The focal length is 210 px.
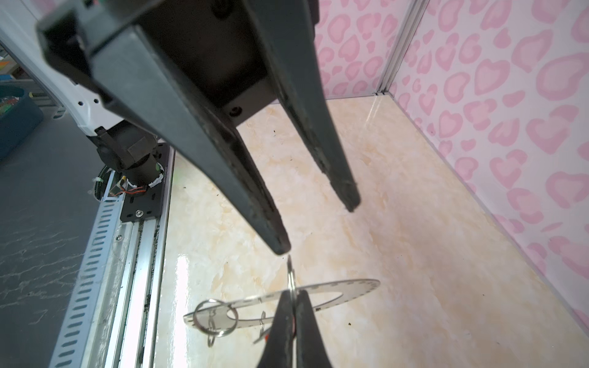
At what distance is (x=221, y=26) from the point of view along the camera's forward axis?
0.251 feet

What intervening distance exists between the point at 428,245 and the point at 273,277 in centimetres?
32.7

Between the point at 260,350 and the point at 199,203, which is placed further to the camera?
the point at 199,203

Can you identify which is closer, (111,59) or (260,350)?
(111,59)

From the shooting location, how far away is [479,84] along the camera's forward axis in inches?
19.70

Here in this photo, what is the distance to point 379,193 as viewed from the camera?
0.496 meters

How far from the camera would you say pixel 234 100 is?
10.7 centimetres

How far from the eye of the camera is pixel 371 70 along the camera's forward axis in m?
0.749

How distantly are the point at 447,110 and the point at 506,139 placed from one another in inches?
6.48

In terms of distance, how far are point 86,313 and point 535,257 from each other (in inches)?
33.43

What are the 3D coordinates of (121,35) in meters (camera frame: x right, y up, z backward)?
(-0.050, 0.041, -0.060)

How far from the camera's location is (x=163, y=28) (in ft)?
0.219

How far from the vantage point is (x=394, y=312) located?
355 mm

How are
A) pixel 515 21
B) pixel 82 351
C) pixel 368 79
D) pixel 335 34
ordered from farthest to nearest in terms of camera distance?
1. pixel 368 79
2. pixel 335 34
3. pixel 515 21
4. pixel 82 351

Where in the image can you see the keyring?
[215, 318]

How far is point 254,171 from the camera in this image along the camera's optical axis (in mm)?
98

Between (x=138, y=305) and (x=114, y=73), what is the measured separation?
39.8 centimetres

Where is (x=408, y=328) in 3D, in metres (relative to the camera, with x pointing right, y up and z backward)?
(0.193, -0.225, -0.344)
